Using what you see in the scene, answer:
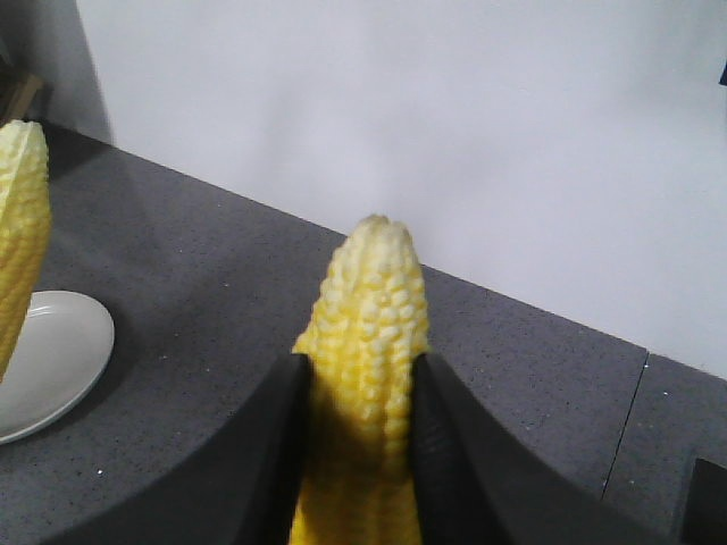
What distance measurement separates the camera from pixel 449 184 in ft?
2.076

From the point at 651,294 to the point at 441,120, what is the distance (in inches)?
10.83

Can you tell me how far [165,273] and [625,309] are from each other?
0.542 m

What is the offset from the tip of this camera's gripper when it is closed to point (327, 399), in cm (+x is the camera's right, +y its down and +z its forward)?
(-0.7, -0.3, -1.4)

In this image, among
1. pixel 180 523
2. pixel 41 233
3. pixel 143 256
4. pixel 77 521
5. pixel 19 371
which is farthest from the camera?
pixel 143 256

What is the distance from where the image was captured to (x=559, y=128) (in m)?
0.530

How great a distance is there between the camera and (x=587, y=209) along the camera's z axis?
55.7cm

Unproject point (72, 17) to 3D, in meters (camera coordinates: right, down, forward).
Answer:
(-0.424, -0.349, 0.825)

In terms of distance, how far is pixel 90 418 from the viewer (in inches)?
21.92

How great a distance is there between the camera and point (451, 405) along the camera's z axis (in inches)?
3.71

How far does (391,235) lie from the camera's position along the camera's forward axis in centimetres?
11.4

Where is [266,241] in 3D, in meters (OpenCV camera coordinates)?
(-0.133, -0.022, 0.764)

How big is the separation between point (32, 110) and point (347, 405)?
1118 mm

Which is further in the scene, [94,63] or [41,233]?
[94,63]

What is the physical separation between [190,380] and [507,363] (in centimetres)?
33.0

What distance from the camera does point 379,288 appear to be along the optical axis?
10.8 centimetres

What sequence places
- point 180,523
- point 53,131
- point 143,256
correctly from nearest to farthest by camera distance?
1. point 180,523
2. point 143,256
3. point 53,131

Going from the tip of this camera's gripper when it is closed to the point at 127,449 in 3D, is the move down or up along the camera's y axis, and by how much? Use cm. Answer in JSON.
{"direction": "down", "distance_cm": 14.8}

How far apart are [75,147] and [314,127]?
1.627 feet

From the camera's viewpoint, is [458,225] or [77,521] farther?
[458,225]

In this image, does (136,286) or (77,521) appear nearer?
(77,521)

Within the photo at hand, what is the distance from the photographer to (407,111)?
61.3 cm

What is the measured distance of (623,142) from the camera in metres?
0.503

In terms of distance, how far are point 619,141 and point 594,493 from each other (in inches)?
11.99

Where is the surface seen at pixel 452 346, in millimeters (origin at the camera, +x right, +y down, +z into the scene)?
(95, 96, 607)

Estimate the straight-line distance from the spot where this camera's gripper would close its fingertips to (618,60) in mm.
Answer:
448

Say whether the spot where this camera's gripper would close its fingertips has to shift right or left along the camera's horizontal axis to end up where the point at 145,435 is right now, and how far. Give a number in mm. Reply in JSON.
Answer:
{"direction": "left", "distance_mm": 208}
